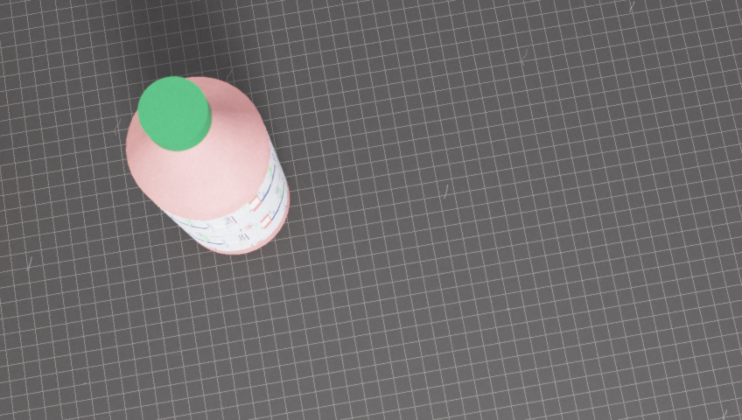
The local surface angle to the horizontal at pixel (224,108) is 63°.
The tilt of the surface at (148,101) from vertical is 90°.
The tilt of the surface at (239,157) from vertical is 27°.
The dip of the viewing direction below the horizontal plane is 80°.
